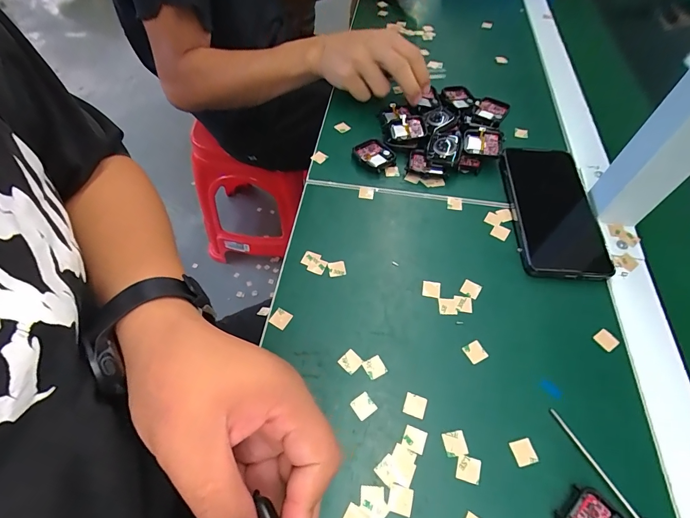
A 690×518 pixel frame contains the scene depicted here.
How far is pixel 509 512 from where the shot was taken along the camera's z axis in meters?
0.241

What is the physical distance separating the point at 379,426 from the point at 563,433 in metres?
0.133

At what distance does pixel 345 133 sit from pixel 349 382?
0.307 metres

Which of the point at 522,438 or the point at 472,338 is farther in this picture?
the point at 472,338

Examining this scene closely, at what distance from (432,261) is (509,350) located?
0.101 m

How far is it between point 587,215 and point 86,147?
485 millimetres

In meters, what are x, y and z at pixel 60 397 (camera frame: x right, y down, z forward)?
(-0.151, 0.073, 0.195)

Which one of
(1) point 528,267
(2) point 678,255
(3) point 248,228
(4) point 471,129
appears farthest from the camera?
(3) point 248,228

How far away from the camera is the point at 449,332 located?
0.311m

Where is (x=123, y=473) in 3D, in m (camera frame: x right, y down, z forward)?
(-0.127, 0.123, 0.213)

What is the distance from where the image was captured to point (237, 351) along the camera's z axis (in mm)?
204

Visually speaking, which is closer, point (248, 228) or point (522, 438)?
point (522, 438)

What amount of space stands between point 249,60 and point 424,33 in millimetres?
276

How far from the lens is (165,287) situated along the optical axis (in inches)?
9.29

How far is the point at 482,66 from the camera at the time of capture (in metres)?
0.744

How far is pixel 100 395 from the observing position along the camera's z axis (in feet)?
0.685

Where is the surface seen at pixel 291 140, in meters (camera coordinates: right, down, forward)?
(-0.099, -0.222, 0.692)

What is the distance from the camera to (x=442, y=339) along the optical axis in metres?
0.307

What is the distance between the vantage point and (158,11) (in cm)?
48.9

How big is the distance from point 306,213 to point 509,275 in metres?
0.206

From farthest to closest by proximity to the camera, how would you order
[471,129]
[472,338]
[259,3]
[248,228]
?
[248,228], [259,3], [471,129], [472,338]

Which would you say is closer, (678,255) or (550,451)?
(550,451)

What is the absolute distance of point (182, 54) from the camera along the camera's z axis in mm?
522
